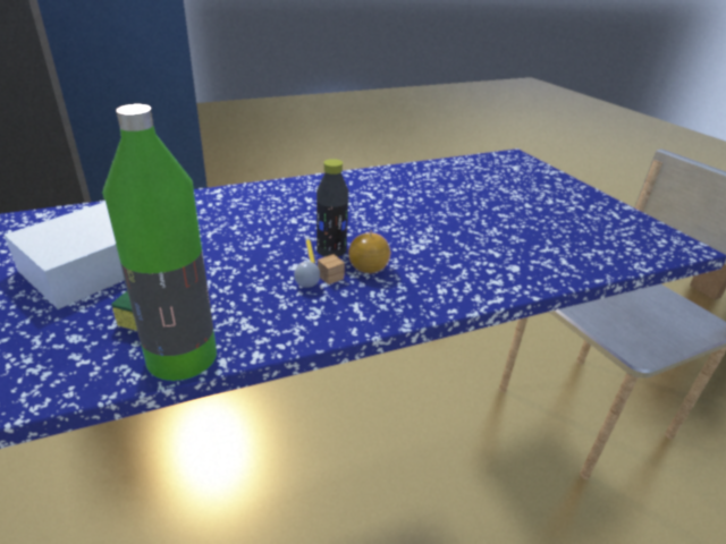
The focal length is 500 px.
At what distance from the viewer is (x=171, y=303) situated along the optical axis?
53.3 centimetres

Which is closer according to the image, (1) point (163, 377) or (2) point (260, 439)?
(1) point (163, 377)

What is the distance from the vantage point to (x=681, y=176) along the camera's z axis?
1523 mm

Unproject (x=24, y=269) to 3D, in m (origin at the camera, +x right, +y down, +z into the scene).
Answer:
(-0.513, -0.004, 0.729)

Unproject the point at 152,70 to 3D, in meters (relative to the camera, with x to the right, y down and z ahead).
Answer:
(-0.930, -0.890, 2.162)

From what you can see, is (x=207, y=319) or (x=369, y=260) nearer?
(x=207, y=319)

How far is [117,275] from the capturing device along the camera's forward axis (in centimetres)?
74.6

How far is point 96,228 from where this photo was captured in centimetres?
75.9

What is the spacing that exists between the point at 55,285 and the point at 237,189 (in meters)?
0.46

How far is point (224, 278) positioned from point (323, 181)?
0.717 feet

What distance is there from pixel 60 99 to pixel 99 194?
62.6 centimetres

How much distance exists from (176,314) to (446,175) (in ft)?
2.61

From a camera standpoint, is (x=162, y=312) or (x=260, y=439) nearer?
(x=162, y=312)

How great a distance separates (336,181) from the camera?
2.570 ft

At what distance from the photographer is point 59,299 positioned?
68.6 cm

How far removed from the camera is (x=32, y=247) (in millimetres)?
702

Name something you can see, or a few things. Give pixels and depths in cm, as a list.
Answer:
- bottle (160,251): 49.6 cm
- ball (306,274): 74.4 cm
- box (68,255): 69.0 cm

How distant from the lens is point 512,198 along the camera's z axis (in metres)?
1.08
